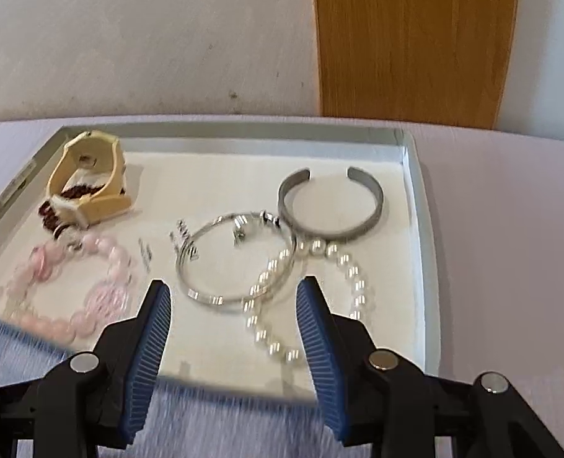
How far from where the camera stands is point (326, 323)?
99 millimetres

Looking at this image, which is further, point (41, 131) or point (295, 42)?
point (41, 131)

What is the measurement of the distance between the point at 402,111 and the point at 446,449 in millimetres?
259

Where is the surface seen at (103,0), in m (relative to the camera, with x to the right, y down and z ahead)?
(-0.161, -0.212, 0.280)

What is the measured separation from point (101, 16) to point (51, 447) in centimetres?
36.6

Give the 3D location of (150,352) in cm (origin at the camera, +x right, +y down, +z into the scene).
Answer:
(-3.3, 3.3, 9.1)

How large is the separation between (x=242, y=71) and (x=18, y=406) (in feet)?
1.045

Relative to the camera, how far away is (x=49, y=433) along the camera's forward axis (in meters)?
0.053

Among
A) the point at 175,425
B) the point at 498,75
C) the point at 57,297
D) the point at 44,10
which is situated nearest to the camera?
the point at 175,425

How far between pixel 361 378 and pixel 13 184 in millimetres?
291

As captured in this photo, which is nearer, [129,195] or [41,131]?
[129,195]

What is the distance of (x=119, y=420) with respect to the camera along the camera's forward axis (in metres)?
0.064

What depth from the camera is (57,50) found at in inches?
12.78

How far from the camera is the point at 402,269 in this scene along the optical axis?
0.209 m

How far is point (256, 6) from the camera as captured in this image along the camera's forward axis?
0.898 ft

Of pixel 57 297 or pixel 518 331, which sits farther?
pixel 57 297

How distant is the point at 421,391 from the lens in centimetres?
7.1

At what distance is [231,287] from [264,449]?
0.090 metres

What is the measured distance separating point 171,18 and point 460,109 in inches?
10.44

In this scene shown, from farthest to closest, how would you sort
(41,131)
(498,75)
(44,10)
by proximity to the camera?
(41,131)
(44,10)
(498,75)

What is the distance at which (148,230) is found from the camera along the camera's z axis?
0.242 meters

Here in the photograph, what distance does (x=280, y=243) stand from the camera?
9.00 inches

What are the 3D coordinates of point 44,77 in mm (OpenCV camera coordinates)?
(-271, -172, 352)
